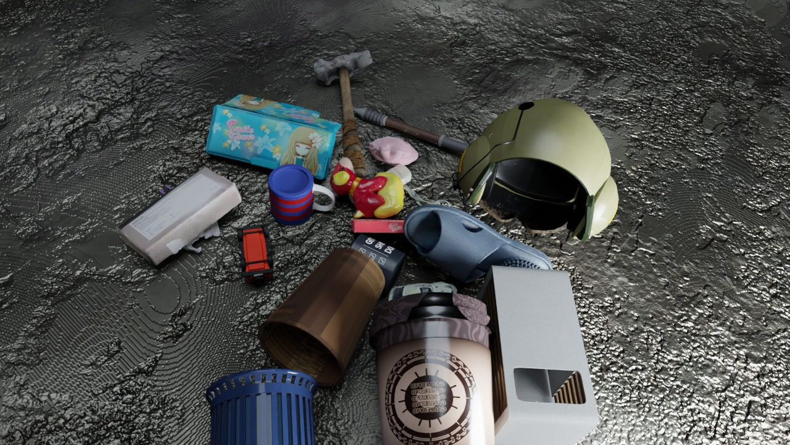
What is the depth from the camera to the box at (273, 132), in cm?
105.8
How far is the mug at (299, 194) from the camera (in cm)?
97.3
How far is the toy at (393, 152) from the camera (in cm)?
106.4
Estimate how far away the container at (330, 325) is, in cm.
82.0
